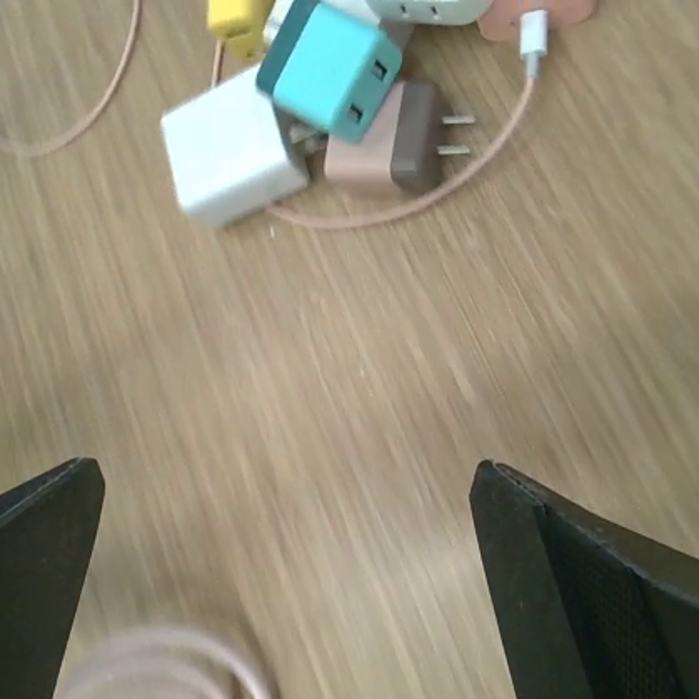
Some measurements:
Question: Gripper needs to go left or right to reach the plug @ [329, 67]?
Answer: right

Question: How far ahead along the tool axis is the plug @ [329, 67] from the TCP (m)?
Answer: around 0.165 meters

